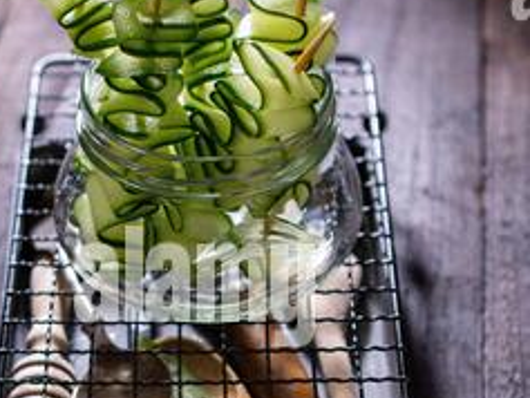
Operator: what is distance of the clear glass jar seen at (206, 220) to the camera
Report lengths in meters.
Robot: 0.68
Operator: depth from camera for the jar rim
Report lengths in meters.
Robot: 0.67
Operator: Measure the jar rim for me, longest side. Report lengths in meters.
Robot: 0.08
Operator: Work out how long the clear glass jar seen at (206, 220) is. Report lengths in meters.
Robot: 0.10
